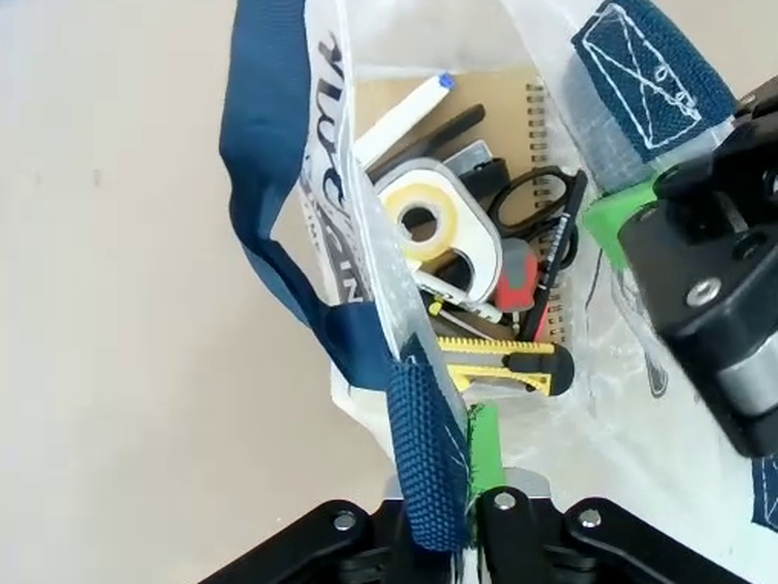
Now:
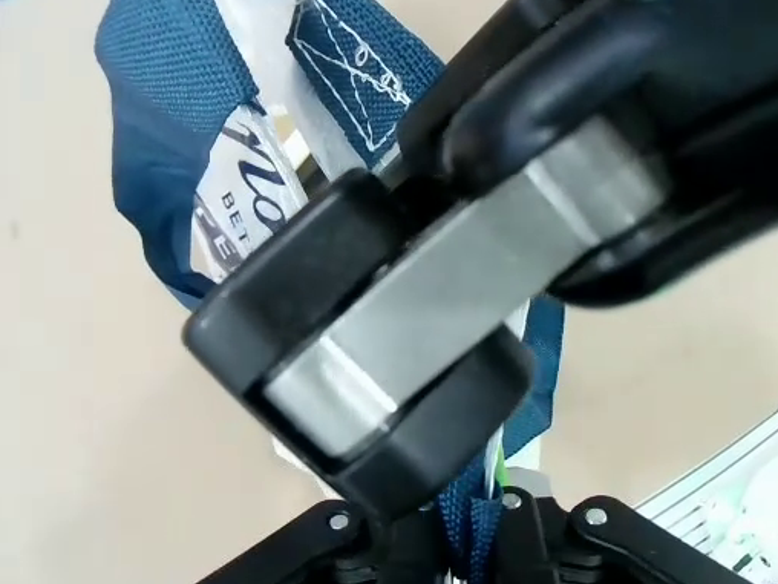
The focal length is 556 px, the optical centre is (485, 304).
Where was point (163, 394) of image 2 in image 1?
[236, 332]
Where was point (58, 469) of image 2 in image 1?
[122, 397]
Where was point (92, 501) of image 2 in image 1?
[153, 430]
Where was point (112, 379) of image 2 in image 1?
[187, 313]
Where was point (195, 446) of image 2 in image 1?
[263, 385]
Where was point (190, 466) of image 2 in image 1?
[256, 404]
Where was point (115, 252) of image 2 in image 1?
[202, 190]
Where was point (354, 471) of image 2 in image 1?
moved
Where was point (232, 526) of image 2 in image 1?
[289, 465]
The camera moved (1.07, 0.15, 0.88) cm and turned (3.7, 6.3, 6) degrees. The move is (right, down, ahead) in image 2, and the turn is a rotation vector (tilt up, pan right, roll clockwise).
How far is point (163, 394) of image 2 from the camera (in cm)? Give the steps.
Same point in image 1: (236, 332)
Lens distortion: too large to triangulate
Depth ~ 33.8 cm
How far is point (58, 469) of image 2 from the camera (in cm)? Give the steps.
Same point in image 1: (122, 397)
Lens distortion: too large to triangulate
Depth ~ 31.2 cm
